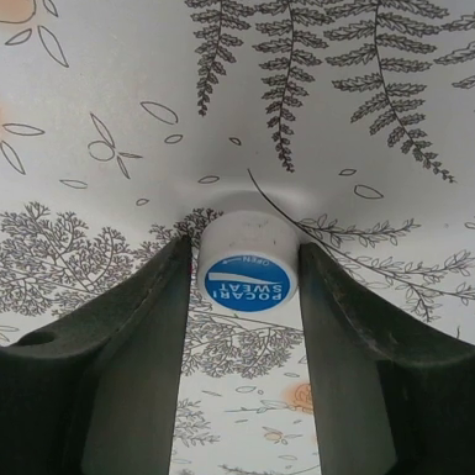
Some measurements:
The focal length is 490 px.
The camera sees the small white bottle cap at (x=248, y=260) at a depth of fourteen centimetres.
